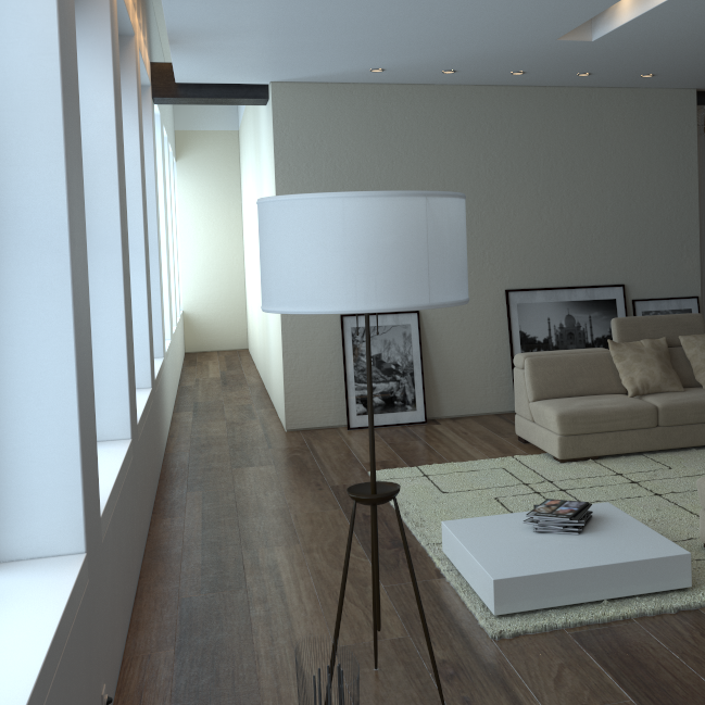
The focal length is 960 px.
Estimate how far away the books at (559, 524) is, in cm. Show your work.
Opposite edges: (533, 522), (591, 517)
Real size ≈ 28.6 cm
Size in pixels = √((591 − 533)² + (522 − 517)²) = 58 px
Distance = focal length × real size ÷ size in pixels = 960 × 28.6 ÷ 58 = 473.4 cm
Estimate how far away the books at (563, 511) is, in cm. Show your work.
Opposite edges: (529, 511), (590, 512)
Real size ≈ 29.5 cm
Size in pixels = √((590 − 529)² + (512 − 511)²) = 61 px
Distance = focal length × real size ÷ size in pixels = 960 × 29.5 ÷ 61 = 464.3 cm
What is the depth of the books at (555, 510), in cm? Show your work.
Opposite edges: (533, 507), (589, 510)
Real size ≈ 27.2 cm
Size in pixels = √((589 − 533)² + (510 − 507)²) = 56 px
Distance = focal length × real size ÷ size in pixels = 960 × 27.2 ÷ 56 = 466.3 cm
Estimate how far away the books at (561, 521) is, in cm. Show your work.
Opposite edges: (523, 520), (592, 515)
Real size ≈ 33.8 cm
Size in pixels = √((592 − 523)² + (520 − 515)²) = 69 px
Distance = focal length × real size ÷ size in pixels = 960 × 33.8 ÷ 69 = 470.3 cm
